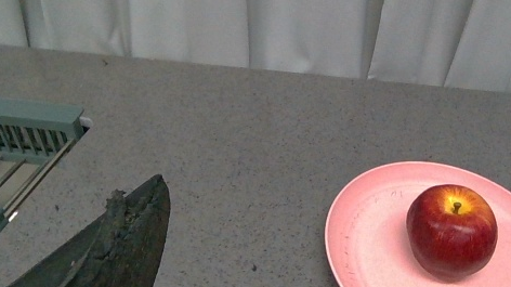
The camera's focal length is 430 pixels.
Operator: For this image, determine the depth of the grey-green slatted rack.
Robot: Estimated at 24.0 inches.
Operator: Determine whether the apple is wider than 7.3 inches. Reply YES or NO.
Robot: NO
